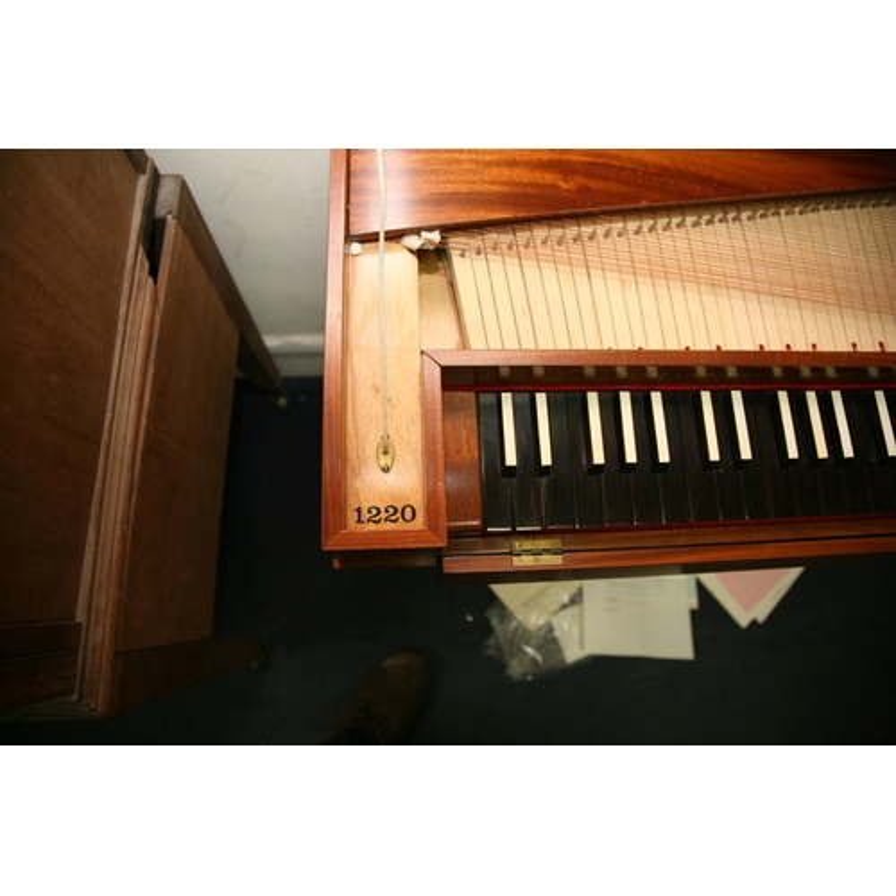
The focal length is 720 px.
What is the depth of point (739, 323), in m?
0.62
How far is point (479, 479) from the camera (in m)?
0.57
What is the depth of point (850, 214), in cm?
66.3
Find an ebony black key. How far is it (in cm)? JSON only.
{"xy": [493, 466], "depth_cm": 57.9}
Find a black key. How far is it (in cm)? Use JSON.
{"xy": [560, 468], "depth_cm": 58.5}
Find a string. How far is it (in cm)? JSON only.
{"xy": [384, 368], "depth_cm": 55.1}
